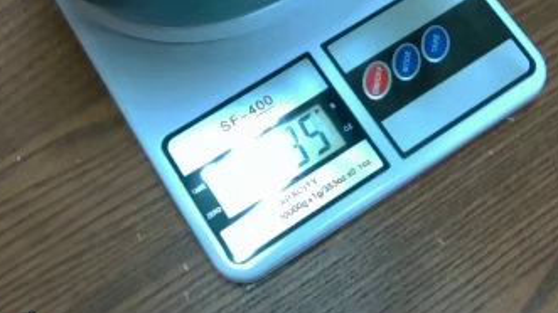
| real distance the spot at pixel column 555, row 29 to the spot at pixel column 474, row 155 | 7.2 cm |
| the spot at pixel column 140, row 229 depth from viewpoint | 21.8 cm |
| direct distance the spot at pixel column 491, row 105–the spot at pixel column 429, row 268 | 6.7 cm |
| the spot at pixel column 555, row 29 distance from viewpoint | 23.4 cm |
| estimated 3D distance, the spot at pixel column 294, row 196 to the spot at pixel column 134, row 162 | 7.2 cm |
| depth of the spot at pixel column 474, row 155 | 21.7 cm |
